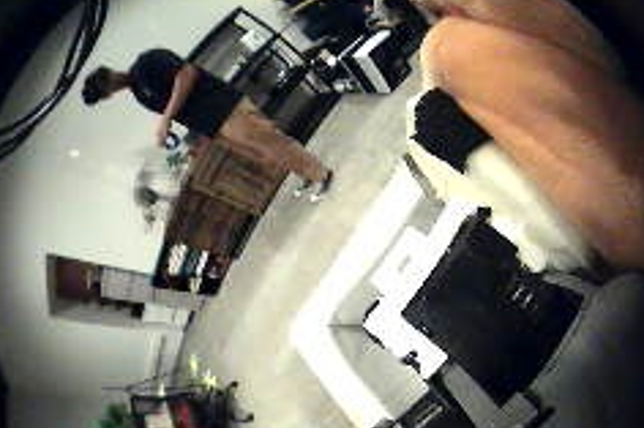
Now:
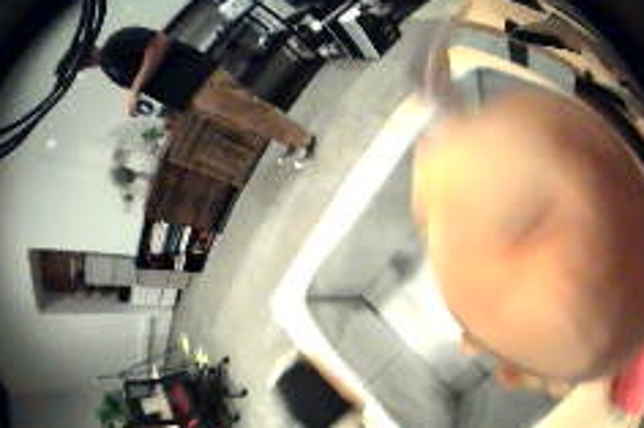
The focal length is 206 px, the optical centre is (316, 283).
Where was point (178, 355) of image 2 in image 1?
[185, 376]
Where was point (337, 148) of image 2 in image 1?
[352, 183]
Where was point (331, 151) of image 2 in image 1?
[347, 186]
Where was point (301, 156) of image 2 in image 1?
[317, 190]
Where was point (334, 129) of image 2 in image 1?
[349, 164]
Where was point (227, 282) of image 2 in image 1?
[241, 307]
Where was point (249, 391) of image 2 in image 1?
[256, 416]
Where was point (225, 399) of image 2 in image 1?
[230, 423]
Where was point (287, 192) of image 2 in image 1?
[304, 224]
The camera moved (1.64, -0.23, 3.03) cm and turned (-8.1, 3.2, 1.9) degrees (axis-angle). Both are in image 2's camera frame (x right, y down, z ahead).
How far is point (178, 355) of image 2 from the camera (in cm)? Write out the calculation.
Same point in image 1: (185, 376)
Lens distortion: too large to triangulate
Depth ≈ 278.5 cm
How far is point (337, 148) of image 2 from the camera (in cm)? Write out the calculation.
Same point in image 1: (352, 183)
Lens distortion: too large to triangulate
Depth ≈ 127.1 cm
